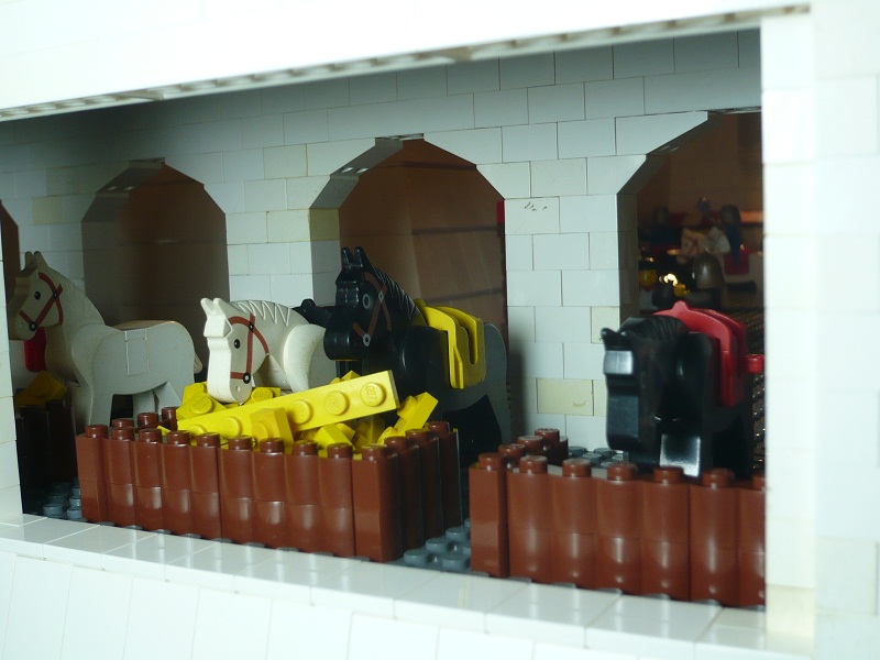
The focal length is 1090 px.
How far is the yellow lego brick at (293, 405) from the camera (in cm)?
23.0
